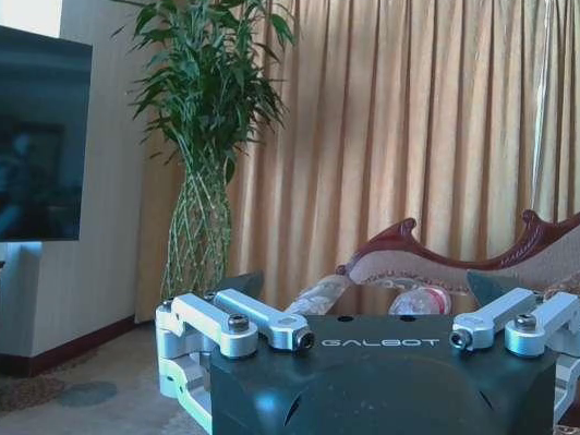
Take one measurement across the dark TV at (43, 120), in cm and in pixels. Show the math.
True size ≈ 92.6 cm
Edge pixels: (43, 36), (43, 240)
Size in the image = 240 − 36 = 204 px
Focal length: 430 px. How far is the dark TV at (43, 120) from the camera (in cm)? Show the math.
Distance from the camera = focal length × true size ÷ size in the image = 430 × 92.6 ÷ 204 = 195.2 cm
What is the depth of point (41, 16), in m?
2.17
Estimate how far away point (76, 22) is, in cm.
225.8
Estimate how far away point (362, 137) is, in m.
2.68
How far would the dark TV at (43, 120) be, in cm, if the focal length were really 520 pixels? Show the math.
Distance from the camera = focal length × true size ÷ size in the image = 520 × 92.6 ÷ 204 = 236.0 cm
